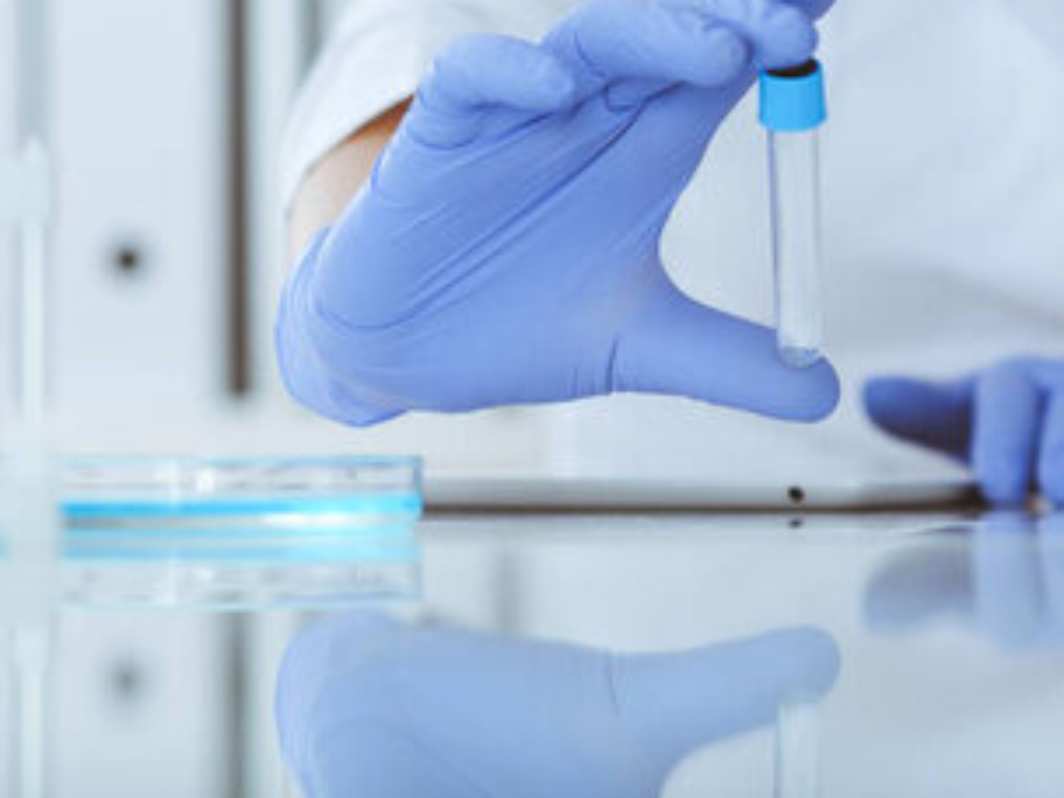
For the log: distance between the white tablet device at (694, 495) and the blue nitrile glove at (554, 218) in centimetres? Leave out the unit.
9.4
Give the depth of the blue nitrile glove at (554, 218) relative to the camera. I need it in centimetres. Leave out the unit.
97.3
